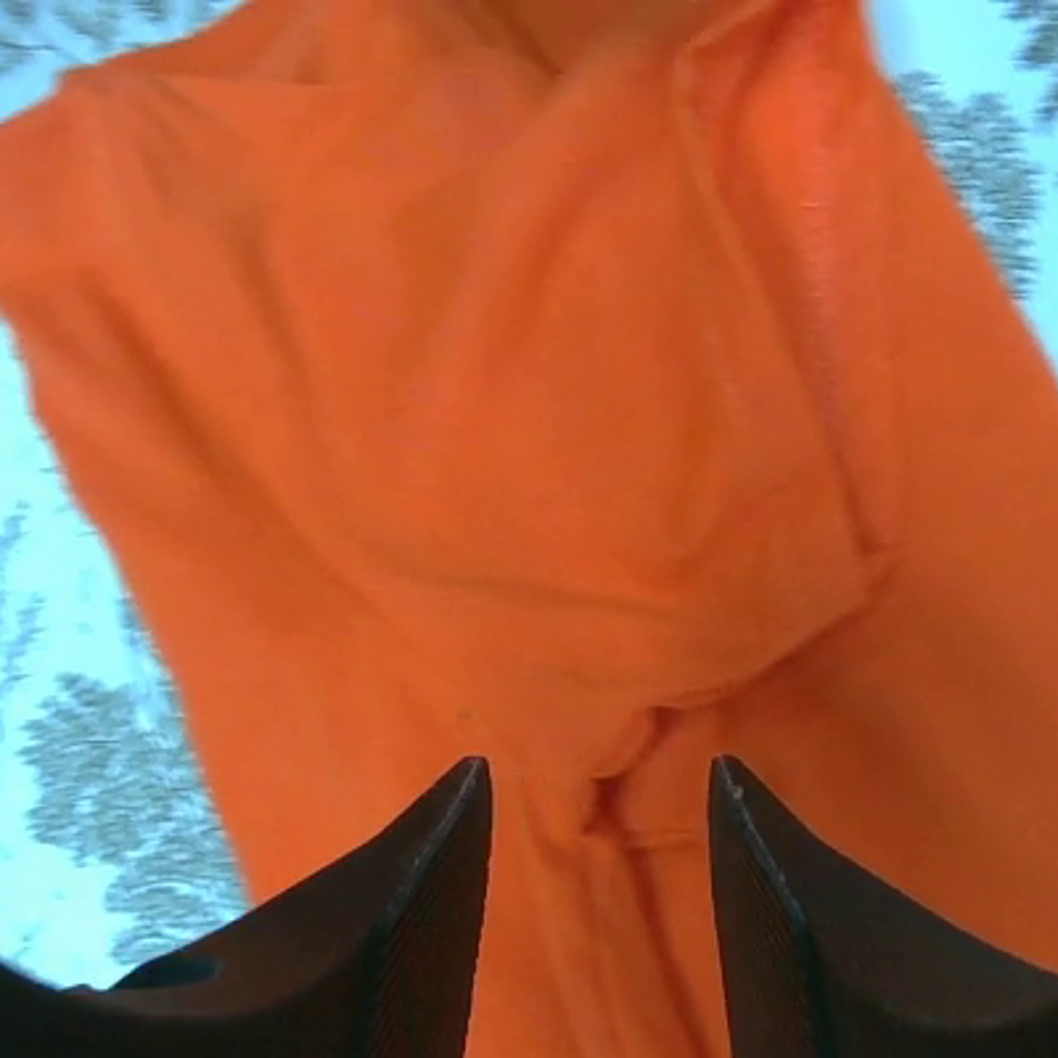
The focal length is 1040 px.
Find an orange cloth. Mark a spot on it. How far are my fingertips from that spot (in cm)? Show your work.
Where the fingertips would meet: at (596, 780), depth ~ 14.9 cm
Orange cloth: at (543, 382), depth ~ 23.0 cm
Forward = object depth - fingertip depth = 23.0 - 14.9 = 8.1 cm
Right of the fingertips ~ -1.3 cm
Down from the fingertips ~ -7.8 cm
Distance = sqrt(forward**2 + right**2 + down**2) = sqrt(8.1**2 + (-1.3)**2 + (-7.8)**2) = 11.3 cm
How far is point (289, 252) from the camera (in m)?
0.251
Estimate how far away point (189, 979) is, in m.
0.072
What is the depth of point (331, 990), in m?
0.071
